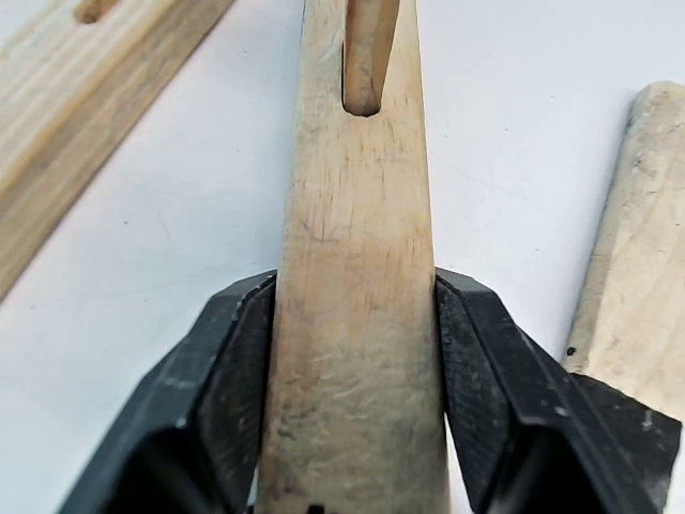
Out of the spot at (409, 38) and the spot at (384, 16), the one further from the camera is the spot at (409, 38).
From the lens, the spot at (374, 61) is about 8.9 cm away.
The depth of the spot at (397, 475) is 7.1 cm.
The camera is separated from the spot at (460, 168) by 12.3 cm.
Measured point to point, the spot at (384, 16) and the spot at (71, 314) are 12.3 cm apart.
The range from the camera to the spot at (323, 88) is 10.0 cm.
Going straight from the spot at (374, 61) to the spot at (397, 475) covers 10.3 cm.
